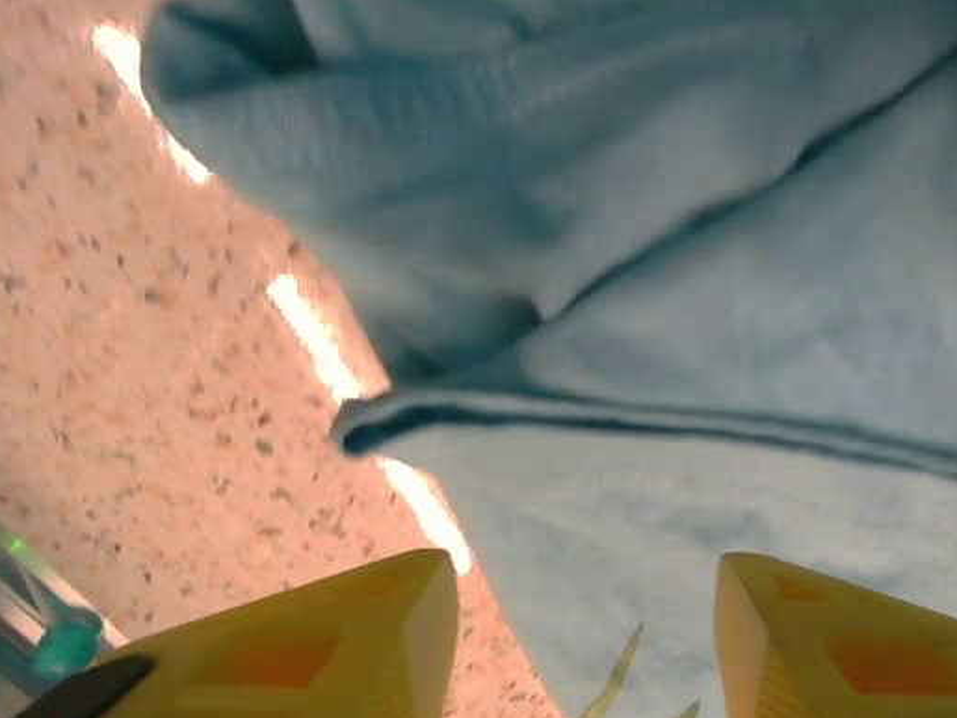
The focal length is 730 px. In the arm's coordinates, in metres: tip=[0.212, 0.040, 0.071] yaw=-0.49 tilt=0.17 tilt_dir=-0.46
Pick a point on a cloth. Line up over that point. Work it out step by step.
Cloth: pixel (734, 207)
Spot straight below the gripper: (548, 411)
Offset right in the picture ≈ 0.035 m
Offset up in the picture ≈ 0.032 m
Picture right, in the arm's axes = (cos(yaw), sin(yaw)) = (cos(-0.49), sin(-0.49)) = (0.882, -0.471)
Picture up, in the arm's axes = (-sin(yaw), cos(yaw)) = (0.471, 0.882)
Move = offset right × picture right + offset up × picture up = 0.035 × (0.882, -0.471) + 0.032 × (0.471, 0.882) = (0.046, 0.012) m
New position = tip + move = (0.212, 0.040) + (0.046, 0.012) = (0.258, 0.052) m
Distance to move = √(0.046² + 0.012²) = 0.048 m
Lined up already (within 0.02 m)? 0.048 ≥ 0.02, so no
